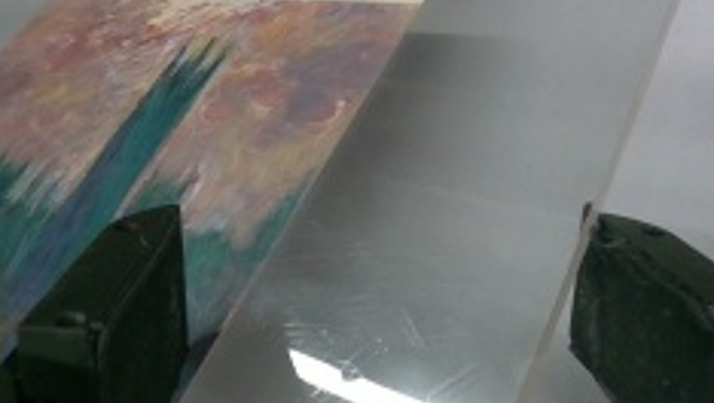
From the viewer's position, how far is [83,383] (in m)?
0.063

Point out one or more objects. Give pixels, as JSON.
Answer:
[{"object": "acrylic sheet", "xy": [443, 306]}]

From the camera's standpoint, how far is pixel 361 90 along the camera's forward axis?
12.6 centimetres

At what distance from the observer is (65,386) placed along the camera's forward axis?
0.063 metres

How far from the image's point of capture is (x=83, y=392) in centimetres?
6.3

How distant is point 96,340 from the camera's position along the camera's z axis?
0.207ft

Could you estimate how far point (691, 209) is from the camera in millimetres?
129

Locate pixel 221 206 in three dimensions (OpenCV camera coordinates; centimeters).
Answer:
(-2.5, 0.1, 12.0)

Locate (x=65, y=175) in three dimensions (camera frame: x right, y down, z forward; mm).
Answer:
(-65, -6, 144)

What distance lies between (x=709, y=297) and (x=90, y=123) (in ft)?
0.435

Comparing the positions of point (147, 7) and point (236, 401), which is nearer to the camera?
point (236, 401)

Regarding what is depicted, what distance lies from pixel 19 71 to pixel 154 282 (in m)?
0.134

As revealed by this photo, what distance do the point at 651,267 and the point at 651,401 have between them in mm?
16

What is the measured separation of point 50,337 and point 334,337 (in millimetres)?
44

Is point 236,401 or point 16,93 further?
point 16,93

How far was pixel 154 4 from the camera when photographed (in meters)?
0.178

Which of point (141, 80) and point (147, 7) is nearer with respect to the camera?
point (141, 80)

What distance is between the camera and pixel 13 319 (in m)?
0.105
